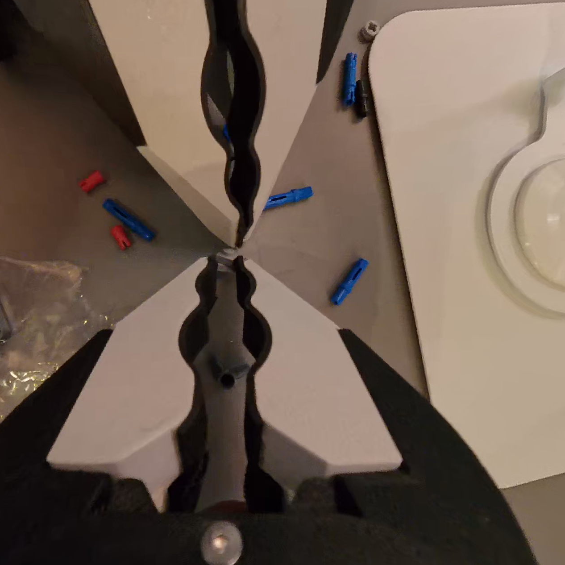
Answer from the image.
Check: the small dark grey pin near (230,374) nearer than 63 millimeters to camera? Format: JSON
Answer: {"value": false}
Does the camera see pixel (485,525) from a shorter distance than pixel (449,410)? Format: JSON
Answer: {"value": true}
Depth order question: does pixel (195,272) come after pixel (529,213) going away from the camera? Format: JSON
Answer: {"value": false}
